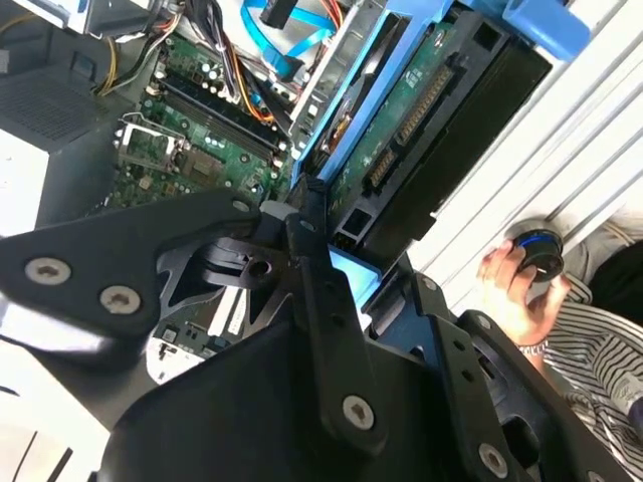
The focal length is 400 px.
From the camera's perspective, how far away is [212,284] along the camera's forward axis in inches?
4.17

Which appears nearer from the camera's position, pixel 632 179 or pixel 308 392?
pixel 308 392

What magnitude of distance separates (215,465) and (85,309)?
0.104 feet

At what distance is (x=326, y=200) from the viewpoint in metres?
0.14

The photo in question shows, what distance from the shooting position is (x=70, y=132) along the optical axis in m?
0.35

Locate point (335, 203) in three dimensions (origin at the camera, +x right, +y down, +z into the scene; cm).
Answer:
(0.5, -1.2, 13.8)

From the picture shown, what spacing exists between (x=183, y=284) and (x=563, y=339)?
88.5cm

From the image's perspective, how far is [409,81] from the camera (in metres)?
0.12

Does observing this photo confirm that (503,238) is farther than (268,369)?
Yes

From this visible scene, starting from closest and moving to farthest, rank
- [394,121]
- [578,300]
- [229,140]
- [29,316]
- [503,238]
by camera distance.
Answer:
[29,316], [394,121], [229,140], [503,238], [578,300]

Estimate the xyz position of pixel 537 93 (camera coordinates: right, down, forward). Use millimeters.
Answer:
(227, -152, 412)

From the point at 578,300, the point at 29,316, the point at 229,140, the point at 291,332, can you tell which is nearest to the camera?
the point at 29,316

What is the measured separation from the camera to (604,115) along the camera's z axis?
0.42 metres

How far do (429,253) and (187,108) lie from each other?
34.4cm

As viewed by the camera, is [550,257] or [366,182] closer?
[366,182]

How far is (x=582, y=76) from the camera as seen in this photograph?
0.40 meters

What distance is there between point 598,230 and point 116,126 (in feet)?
2.61

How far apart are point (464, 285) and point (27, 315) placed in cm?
55.5

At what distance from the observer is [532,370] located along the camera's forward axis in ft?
0.34

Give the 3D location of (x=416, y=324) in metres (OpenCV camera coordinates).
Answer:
(0.026, 0.023, 0.107)

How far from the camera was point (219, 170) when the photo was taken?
46.8cm

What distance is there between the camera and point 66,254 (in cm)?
7.0

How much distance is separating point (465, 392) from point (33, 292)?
80 mm
